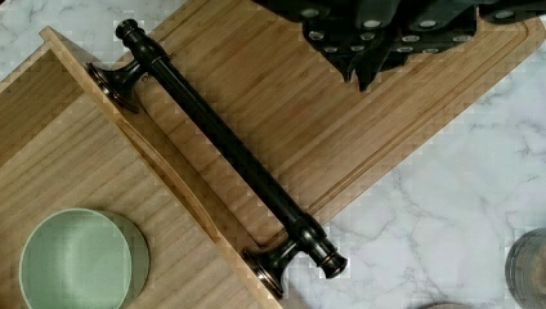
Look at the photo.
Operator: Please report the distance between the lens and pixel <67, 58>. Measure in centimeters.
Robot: Pixel <67, 58> sits about 35.0 cm away.
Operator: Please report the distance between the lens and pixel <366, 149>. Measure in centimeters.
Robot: Pixel <366, 149> sits about 42.9 cm away.
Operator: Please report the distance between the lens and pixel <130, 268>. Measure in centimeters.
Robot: Pixel <130, 268> sits about 35.8 cm away.
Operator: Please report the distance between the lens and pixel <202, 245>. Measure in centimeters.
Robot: Pixel <202, 245> sits about 41.7 cm away.
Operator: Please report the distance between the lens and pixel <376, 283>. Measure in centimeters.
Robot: Pixel <376, 283> sits about 42.3 cm away.
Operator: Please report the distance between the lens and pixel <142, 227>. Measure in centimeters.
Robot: Pixel <142, 227> sits about 42.3 cm away.
